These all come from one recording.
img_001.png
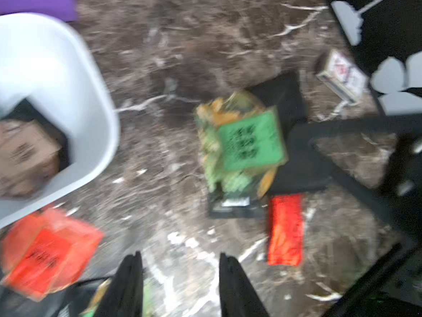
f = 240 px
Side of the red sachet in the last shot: left.
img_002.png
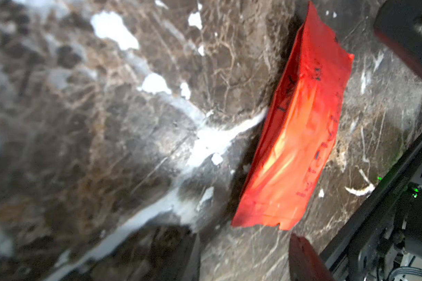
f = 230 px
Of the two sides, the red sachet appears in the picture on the right.
